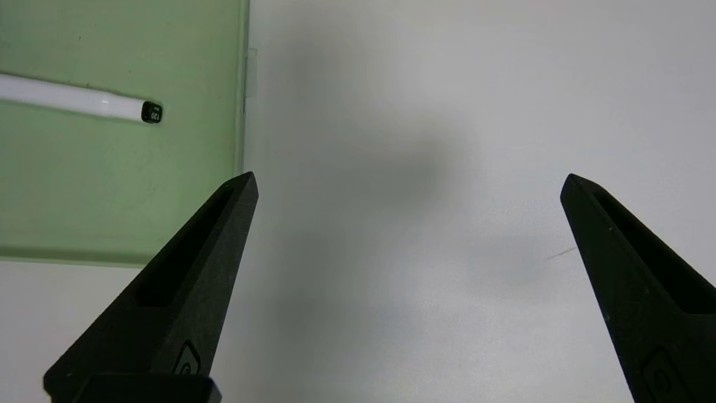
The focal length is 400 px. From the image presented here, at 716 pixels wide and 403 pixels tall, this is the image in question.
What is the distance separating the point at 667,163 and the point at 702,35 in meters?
0.08

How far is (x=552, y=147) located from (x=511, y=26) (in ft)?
0.26

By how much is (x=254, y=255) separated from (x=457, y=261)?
128 millimetres

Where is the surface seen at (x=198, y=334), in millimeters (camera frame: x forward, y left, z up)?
(79, 31, -26)

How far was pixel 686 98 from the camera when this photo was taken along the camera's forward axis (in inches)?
8.91

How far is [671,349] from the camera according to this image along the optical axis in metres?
0.07

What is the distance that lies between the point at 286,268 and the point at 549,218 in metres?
0.17

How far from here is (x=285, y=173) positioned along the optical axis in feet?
0.83

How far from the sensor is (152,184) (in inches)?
10.29

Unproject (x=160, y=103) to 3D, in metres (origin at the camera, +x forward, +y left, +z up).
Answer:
(0.260, 0.127, 0.063)

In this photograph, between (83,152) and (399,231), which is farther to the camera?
(83,152)

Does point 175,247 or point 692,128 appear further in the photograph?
point 692,128

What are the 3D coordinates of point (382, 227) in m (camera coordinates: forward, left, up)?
(0.246, -0.016, -0.016)

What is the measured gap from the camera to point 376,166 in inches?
9.72

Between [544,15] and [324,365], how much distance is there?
0.838ft

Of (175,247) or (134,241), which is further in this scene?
(134,241)

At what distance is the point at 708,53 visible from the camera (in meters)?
0.23

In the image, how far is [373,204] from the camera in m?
0.25

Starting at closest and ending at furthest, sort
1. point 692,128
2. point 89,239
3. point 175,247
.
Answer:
point 175,247
point 692,128
point 89,239

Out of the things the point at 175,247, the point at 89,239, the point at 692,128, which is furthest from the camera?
the point at 89,239

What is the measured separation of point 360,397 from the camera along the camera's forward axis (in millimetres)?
247

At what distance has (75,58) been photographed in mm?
267

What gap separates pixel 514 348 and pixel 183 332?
21.8 centimetres
